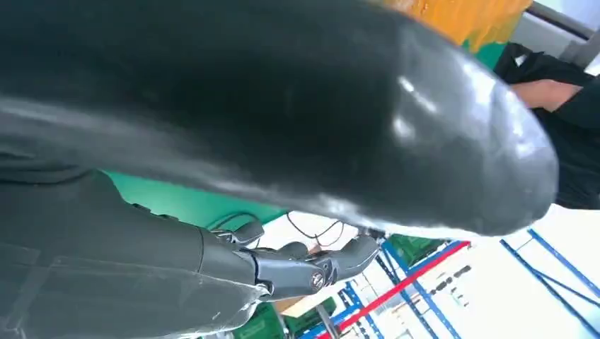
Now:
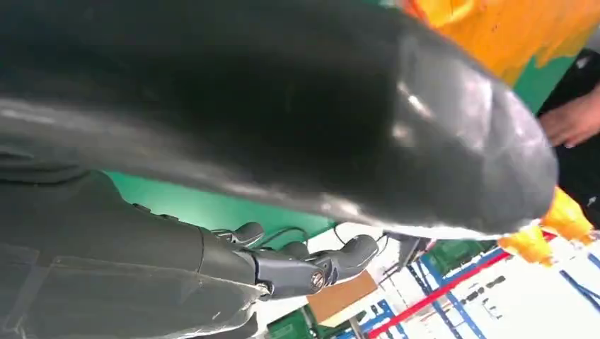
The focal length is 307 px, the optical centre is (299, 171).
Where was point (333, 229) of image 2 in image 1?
[286, 216]
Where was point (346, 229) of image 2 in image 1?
[301, 215]
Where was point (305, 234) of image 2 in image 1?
[257, 220]
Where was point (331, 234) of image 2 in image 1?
[285, 221]
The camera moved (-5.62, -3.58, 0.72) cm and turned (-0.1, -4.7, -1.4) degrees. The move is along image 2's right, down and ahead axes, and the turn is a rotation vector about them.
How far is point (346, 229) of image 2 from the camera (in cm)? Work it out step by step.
Match in image 1: (301, 215)
Lens distortion: small
With the camera's turn undone = (301, 215) rotated by (0.1, 4.7, 1.4) degrees = (325, 215)
Disparity in x = 325 - 346 = -21 px
Pixels from centre = 325 - 299 = 26 px
Depth = (focal length × move right - pixels from centre × move ahead) / disparity = (307 × (-5.62) - 26 × 0.72) / (-21) = (-1725.34 - 18.72) / (-21) = -1744.06 / (-21) = 83.1 cm
